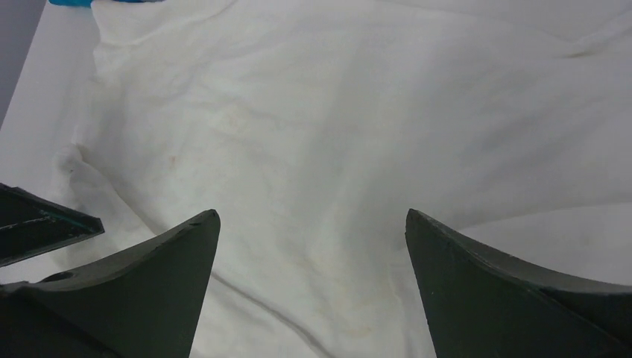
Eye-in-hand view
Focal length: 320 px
[INFO] depth of point (524, 233) (m): 0.163
[INFO] distance camera to point (44, 212) (m): 0.242
[INFO] distance to point (144, 139) minus distance to point (293, 177) (m): 0.084
[INFO] direct distance point (293, 177)–point (610, 262) (m): 0.177
[INFO] point (378, 242) vs point (610, 262) closest: point (610, 262)
[INFO] estimated 3D distance, point (524, 233) to point (378, 242) (m): 0.076
